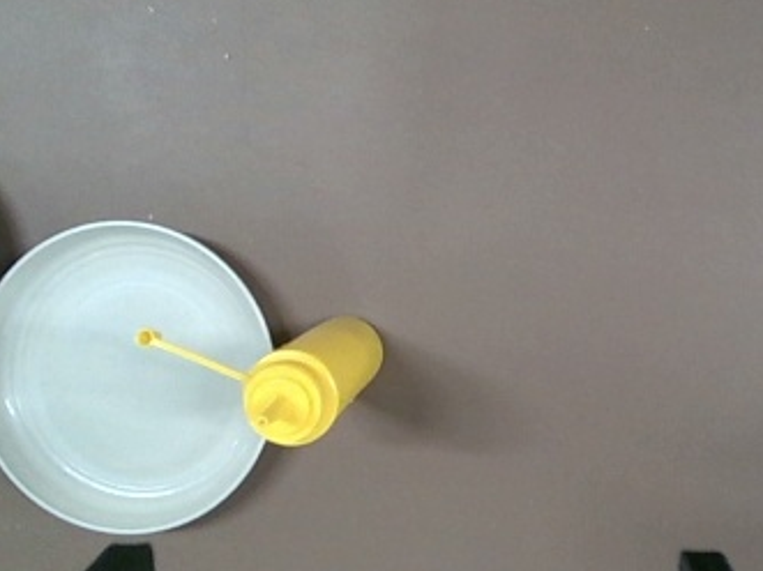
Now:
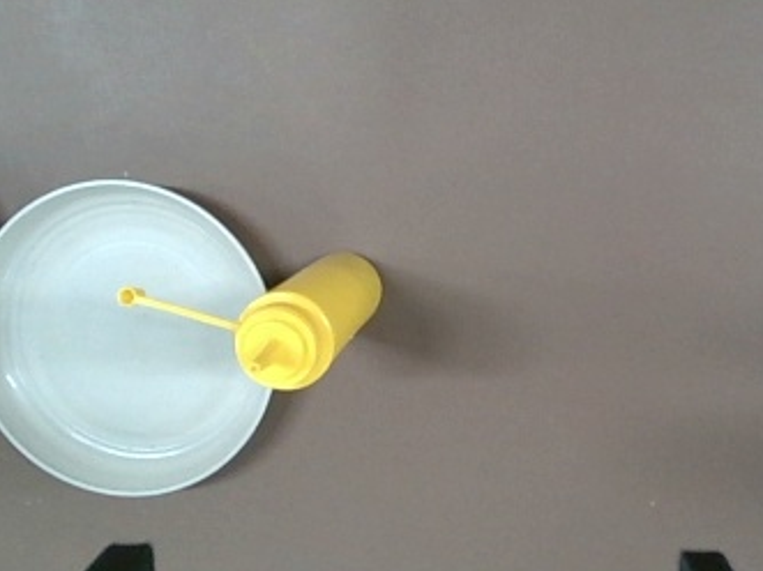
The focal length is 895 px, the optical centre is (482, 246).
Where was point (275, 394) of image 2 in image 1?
[268, 447]
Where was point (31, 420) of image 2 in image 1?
[23, 445]
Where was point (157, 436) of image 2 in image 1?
[145, 475]
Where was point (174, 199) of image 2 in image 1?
[194, 247]
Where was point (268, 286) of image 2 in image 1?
[276, 342]
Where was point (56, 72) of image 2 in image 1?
[98, 114]
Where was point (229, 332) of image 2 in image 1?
[236, 382]
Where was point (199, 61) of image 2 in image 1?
[236, 119]
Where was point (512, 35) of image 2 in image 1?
[536, 130]
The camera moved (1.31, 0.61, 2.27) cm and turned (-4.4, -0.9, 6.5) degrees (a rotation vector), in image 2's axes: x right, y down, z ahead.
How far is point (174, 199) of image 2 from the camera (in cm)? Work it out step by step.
Same point in image 1: (194, 247)
Lens distortion: small
Without the rotation = (194, 247) rotated by (4.4, 0.9, -6.5) degrees = (207, 210)
Disparity in x = 207 - 174 = 33 px
Pixels from centre = 207 - 482 = -275 px
Depth = (focal length * move right - pixels from centre * move ahead) / disparity = (895 * 1.31 - (-275) * 2.27) / 33 = (1172.45 - (-624.25)) / 33 = 1796.7 / 33 = 54.4 cm
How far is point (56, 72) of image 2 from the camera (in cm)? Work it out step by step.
Same point in image 1: (98, 114)
Lens distortion: small
Without the rotation = (98, 114) rotated by (4.4, 0.9, -6.5) degrees = (93, 88)
Disparity in x = 93 - 56 = 37 px
Pixels from centre = 93 - 482 = -389 px
Depth = (focal length * move right - pixels from centre * move ahead) / disparity = (895 * 1.31 - (-389) * 2.27) / 37 = (1172.45 - (-883.03)) / 37 = 2055.48 / 37 = 55.6 cm
